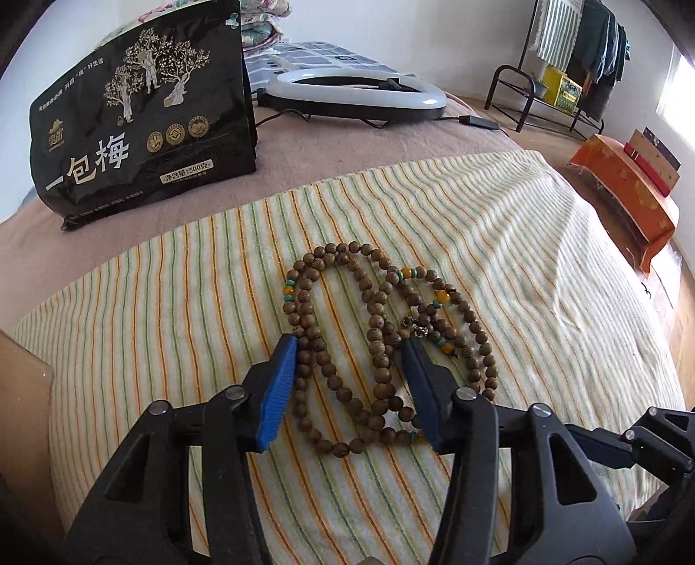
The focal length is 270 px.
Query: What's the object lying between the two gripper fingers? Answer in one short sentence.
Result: It's a string of brown beads.
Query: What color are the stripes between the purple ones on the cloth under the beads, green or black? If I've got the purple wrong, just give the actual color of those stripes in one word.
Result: Orange
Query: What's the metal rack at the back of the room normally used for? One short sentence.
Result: It's used for hanging clothes.
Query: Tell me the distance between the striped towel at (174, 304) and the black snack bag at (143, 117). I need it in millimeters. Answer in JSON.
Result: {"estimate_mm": 149}
